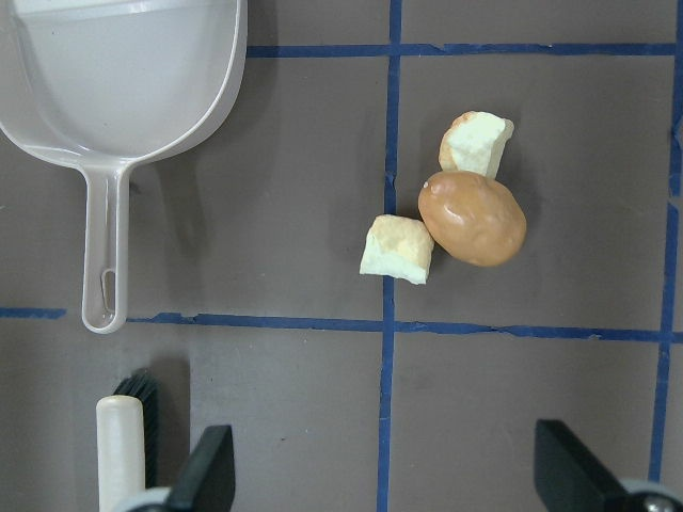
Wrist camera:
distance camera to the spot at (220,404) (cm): 42.1
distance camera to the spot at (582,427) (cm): 41.0
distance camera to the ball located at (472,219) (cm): 33.9
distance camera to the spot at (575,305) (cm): 40.3
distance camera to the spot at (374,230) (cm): 37.6
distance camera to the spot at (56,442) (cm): 43.0
